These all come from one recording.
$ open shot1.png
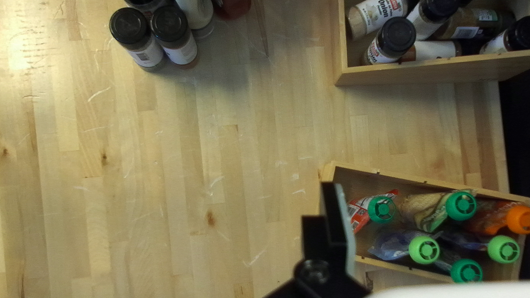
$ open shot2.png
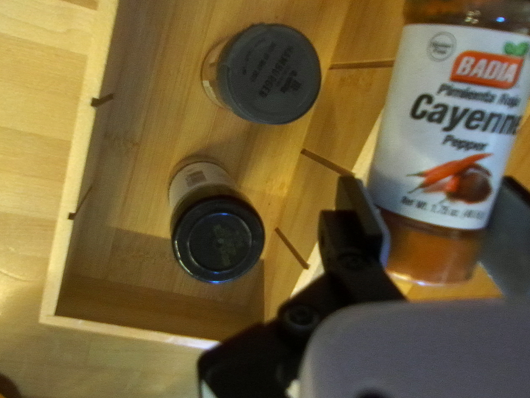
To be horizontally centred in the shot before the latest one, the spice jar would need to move left.
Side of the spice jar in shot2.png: right.
